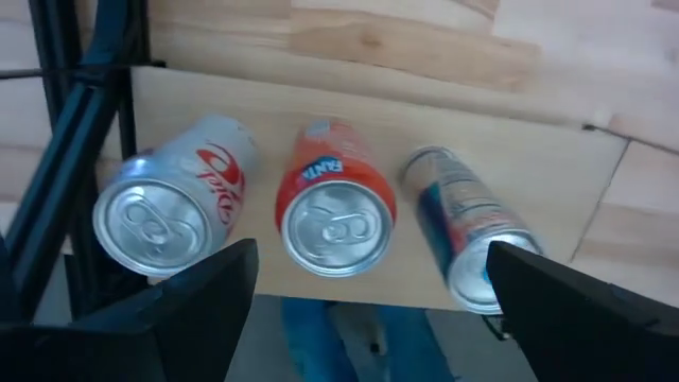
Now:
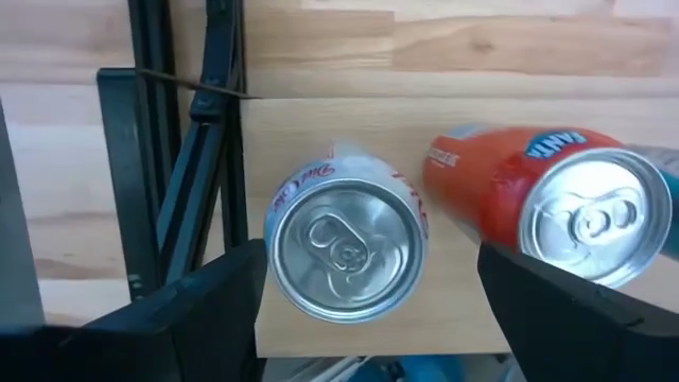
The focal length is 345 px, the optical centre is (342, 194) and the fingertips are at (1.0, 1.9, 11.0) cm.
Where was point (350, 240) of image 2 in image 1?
[155, 221]
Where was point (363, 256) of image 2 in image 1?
[164, 233]
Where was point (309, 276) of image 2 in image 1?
[126, 240]
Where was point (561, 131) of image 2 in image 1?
[333, 159]
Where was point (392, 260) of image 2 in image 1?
[189, 239]
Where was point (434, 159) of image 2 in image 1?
[293, 147]
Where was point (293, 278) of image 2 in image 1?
[115, 239]
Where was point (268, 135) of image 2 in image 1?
[158, 100]
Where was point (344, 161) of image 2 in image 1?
[160, 162]
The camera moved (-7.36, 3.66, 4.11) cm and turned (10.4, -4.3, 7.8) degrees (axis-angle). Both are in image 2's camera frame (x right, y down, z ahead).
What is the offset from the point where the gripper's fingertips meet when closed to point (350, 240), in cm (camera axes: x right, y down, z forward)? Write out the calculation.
Same point in image 1: (155, 221)
Lens distortion: small
With the camera's turn undone = (155, 221) rotated by (-10.4, 4.3, -7.8) degrees = (191, 307)
Disparity in x = 191 - 350 = -159 px
Pixels from centre = 191 - 342 = -151 px
Depth = (focal length * move right - pixels from centre * move ahead) / disparity = (345 * (-7.36) - (-151) * 4.11) / (-159) = (-2539.2 - (-620.61)) / (-159) = -1918.59 / (-159) = 12.1 cm
Right of the camera = (x - centre x) * depth / focal length = (350 - 342) * 12.1 / 345 = 0.3 cm
Down from the camera = (y - centre y) * depth / focal length = (240 - 194) * 12.1 / 345 = 1.6 cm
Offset = (right, down, depth) - fingertips = (0.3, 1.6, 12.1) - (1.0, 1.9, 11.0) = (-0.7, -0.3, 1.1) cm
Between the fingers? maybe
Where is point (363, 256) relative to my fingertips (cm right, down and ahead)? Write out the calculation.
Same point in image 1: (164, 233)
Lens distortion: small
With the camera's turn undone = (164, 233) rotated by (-10.4, 4.3, -7.8) degrees = (200, 318)
Disparity in x = 200 - 363 = -163 px
Pixels from centre = 200 - 342 = -142 px
Depth = (focal length * move right - pixels from centre * move ahead) / disparity = (345 * (-7.36) - (-142) * 4.11) / (-163) = (-2539.2 - (-583.62)) / (-163) = -1955.58 / (-163) = 12.0 cm
Right of the camera = (x - centre x) * depth / focal length = (363 - 342) * 12.0 / 345 = 0.7 cm
Down from the camera = (y - centre y) * depth / focal length = (256 - 194) * 12.0 / 345 = 2.2 cm
Offset = (right, down, depth) - fingertips = (0.7, 2.2, 12.0) - (1.0, 1.9, 11.0) = (-0.3, 0.3, 1.0) cm
Between the fingers? maybe
